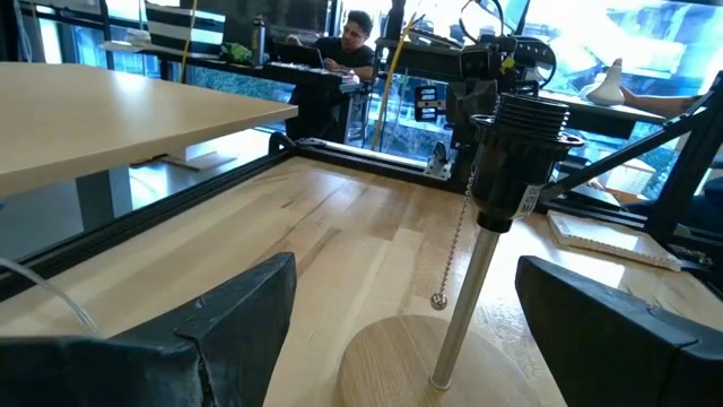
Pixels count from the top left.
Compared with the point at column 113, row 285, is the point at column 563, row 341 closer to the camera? Yes
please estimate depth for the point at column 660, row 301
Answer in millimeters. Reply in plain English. The camera's distance to the point at column 660, row 301 comes out to 479 mm.
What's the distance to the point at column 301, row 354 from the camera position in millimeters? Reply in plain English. Relative to the camera, the point at column 301, row 354 sits at a depth of 302 mm.
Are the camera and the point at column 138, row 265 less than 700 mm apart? Yes
